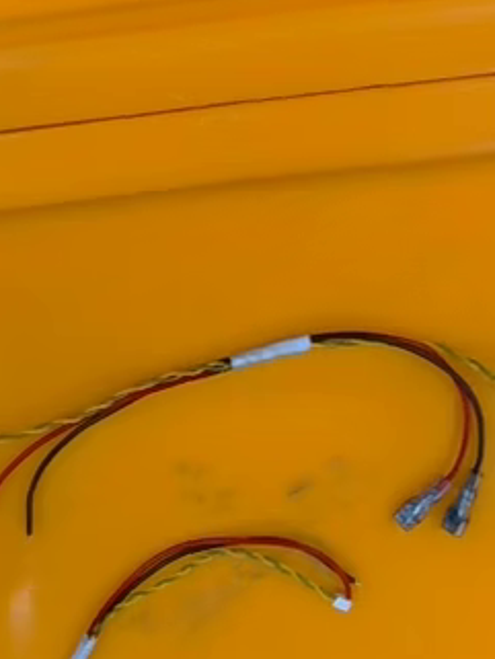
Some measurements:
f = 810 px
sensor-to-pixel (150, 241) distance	9 in
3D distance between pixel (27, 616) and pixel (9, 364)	4 in
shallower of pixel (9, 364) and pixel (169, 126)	Pixel (169, 126)
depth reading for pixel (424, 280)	9 in
